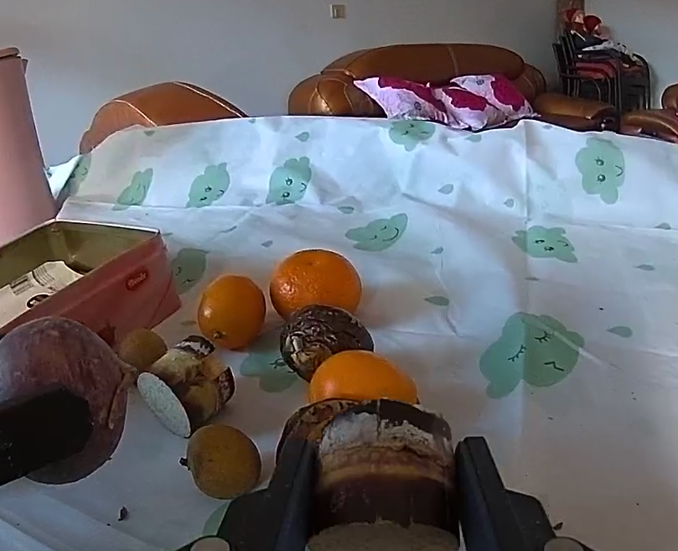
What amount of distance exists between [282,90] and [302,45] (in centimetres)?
30.0

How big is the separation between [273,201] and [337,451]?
1.284 ft

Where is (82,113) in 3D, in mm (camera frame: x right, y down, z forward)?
(-1264, -810, 2221)

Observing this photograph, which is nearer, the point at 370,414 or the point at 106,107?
the point at 370,414

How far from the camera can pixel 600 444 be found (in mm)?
172

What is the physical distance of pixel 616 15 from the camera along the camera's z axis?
142.94 inches

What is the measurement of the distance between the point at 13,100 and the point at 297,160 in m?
0.335

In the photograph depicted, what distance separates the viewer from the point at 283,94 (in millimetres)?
2843

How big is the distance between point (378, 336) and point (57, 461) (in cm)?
17.4

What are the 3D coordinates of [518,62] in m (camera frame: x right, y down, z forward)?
(1.302, -1.620, 3.455)

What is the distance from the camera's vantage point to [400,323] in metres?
0.270

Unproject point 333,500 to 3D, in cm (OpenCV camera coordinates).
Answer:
(-0.2, 4.6, 9.9)

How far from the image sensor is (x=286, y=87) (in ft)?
9.309

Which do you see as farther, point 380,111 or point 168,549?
point 380,111

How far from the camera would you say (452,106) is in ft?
8.842

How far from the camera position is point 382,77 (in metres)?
2.687

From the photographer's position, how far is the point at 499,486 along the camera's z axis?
0.093m

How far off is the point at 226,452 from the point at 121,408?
0.147 feet

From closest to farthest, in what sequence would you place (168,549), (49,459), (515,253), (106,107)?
(49,459) < (168,549) < (515,253) < (106,107)

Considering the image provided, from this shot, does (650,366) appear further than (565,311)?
No

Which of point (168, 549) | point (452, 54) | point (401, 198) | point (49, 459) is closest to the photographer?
point (49, 459)

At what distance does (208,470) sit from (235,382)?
0.074 m

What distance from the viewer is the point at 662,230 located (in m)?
0.354
